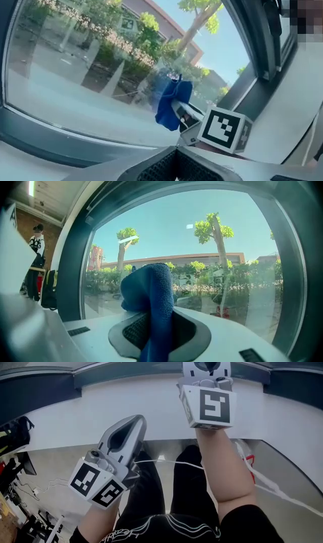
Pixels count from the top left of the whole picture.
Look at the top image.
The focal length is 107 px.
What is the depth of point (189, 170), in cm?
8.1
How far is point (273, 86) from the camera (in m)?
0.451
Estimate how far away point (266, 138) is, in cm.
41.1
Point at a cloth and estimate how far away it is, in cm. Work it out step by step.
Pixel: (169, 102)
Edge pixels: (164, 126), (182, 79)
Span in the image = sqrt((182 - 164)**2 + (126 - 79)**2) = 50 px
Real span ~ 13.7 cm
Depth = focal length * real span / span in the image = 107 * 13.7 / 50 = 29.3 cm
